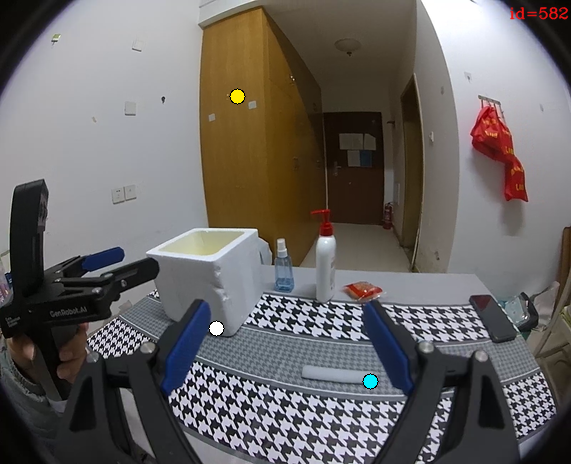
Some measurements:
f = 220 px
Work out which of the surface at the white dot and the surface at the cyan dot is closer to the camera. the surface at the cyan dot
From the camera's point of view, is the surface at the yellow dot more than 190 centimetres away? no
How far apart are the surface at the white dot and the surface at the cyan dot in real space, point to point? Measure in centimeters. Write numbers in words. twenty-eight centimetres
